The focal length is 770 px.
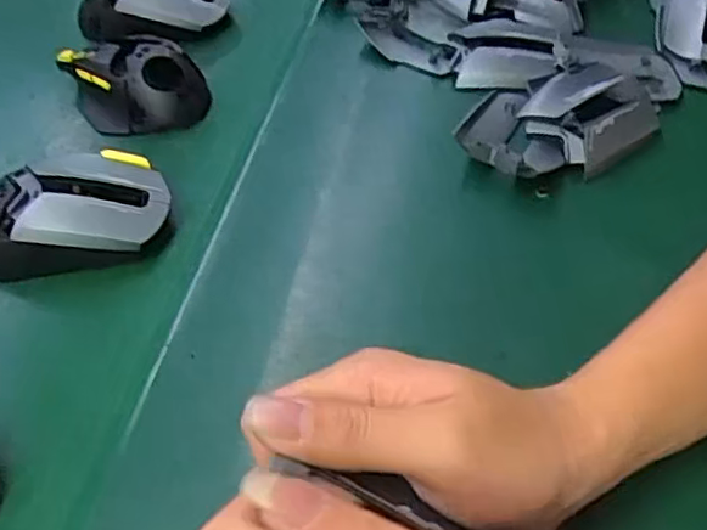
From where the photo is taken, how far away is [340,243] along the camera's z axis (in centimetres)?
41.0

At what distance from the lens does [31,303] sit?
15.70 inches

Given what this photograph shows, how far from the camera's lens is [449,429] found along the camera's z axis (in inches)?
9.36

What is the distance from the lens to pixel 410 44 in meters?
0.516

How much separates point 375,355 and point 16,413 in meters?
0.187

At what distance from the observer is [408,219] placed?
1.386 ft

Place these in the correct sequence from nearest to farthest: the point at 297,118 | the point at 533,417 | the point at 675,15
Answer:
the point at 533,417, the point at 297,118, the point at 675,15

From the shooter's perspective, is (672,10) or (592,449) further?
(672,10)

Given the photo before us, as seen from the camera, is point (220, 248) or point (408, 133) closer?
point (220, 248)

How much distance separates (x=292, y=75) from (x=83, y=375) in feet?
0.743

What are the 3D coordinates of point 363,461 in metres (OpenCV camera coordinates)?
(0.003, 0.060, 0.236)

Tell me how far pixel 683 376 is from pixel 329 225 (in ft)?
0.654

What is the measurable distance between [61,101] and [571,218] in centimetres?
34.4

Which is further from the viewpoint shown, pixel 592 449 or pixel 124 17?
pixel 124 17

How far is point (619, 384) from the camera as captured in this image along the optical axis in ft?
0.892

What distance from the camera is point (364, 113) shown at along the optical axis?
471 millimetres

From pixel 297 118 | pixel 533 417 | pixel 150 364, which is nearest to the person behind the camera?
pixel 533 417

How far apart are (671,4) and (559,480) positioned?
0.388 m

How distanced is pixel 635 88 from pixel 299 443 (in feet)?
1.083

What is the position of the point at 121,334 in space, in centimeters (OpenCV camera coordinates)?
(-11.3, 3.4, 37.8)

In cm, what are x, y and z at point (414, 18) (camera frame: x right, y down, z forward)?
(4.1, -16.7, 52.5)

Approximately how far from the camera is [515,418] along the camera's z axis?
248 millimetres

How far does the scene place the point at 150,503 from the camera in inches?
12.56
